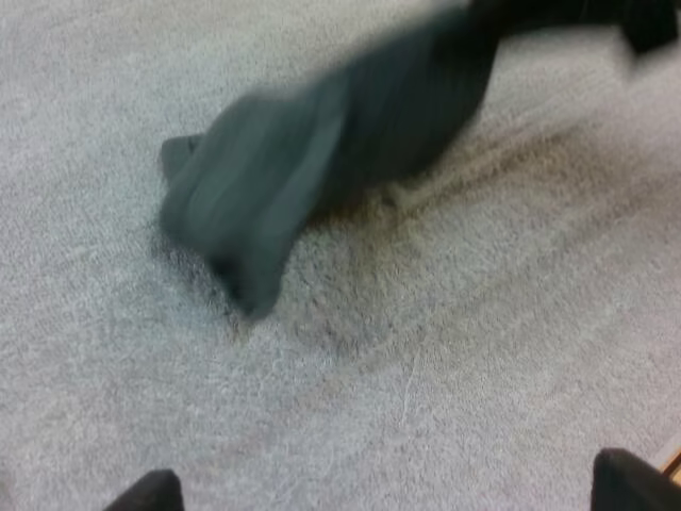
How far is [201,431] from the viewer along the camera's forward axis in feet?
0.793

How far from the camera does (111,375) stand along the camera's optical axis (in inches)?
9.55

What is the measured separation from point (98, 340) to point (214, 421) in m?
0.054

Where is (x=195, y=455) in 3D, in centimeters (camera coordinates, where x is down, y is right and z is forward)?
(6.9, -5.6, 23.7)

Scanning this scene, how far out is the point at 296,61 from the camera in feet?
1.126

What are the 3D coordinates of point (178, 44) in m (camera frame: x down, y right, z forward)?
(-0.111, -0.086, 0.327)

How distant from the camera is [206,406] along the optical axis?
0.246 metres

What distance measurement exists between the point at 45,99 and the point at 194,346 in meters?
0.136

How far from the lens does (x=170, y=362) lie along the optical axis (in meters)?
0.250

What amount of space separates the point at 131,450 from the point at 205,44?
0.671 ft

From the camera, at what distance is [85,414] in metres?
0.234

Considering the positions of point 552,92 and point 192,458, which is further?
point 552,92

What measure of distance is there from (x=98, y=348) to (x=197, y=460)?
0.056 m

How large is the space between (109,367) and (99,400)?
0.013 metres

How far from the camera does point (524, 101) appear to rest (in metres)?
0.378

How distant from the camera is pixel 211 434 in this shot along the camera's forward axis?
0.242 m

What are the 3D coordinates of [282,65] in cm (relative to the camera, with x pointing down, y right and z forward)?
(-10.4, -3.5, 33.9)

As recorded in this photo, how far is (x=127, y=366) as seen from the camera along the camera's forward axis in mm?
245

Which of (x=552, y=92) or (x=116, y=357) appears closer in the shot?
(x=116, y=357)

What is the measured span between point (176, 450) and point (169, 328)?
0.047m
